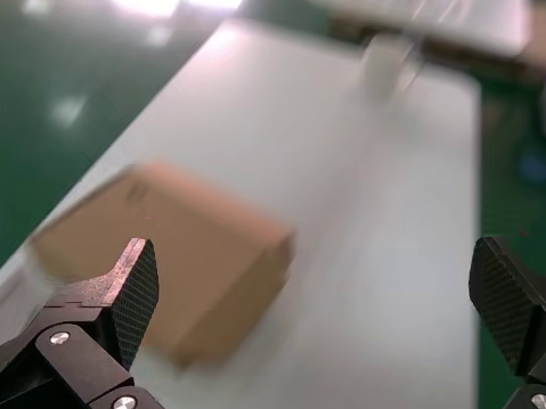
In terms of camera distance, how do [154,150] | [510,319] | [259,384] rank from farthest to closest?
1. [154,150]
2. [259,384]
3. [510,319]

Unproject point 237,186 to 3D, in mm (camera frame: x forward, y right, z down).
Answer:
(714, -51, -26)

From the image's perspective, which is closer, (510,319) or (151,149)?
(510,319)

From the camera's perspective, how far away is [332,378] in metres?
0.523

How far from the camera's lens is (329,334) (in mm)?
559

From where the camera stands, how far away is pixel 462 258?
0.644 m

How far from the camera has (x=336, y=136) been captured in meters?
0.799

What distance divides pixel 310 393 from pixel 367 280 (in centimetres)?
16.4

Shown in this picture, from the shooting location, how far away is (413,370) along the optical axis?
534mm

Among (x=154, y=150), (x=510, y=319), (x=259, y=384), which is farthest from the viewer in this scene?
(x=154, y=150)

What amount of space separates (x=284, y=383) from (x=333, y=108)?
0.493 m

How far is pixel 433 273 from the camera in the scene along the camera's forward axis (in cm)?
62.4

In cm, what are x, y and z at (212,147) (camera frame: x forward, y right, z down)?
(76.9, -9.3, -8.7)

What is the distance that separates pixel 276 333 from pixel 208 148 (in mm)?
330

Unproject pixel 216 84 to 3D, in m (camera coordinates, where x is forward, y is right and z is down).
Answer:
(0.884, -0.101, -0.210)

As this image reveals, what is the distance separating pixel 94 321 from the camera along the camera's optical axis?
0.114 m

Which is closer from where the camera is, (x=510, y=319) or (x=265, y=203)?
(x=510, y=319)

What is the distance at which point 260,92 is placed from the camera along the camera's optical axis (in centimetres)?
87.1

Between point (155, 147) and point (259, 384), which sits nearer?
point (259, 384)

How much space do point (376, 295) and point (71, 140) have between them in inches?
20.03

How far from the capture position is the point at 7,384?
0.321ft

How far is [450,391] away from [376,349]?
0.289ft

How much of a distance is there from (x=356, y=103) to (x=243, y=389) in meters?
0.539
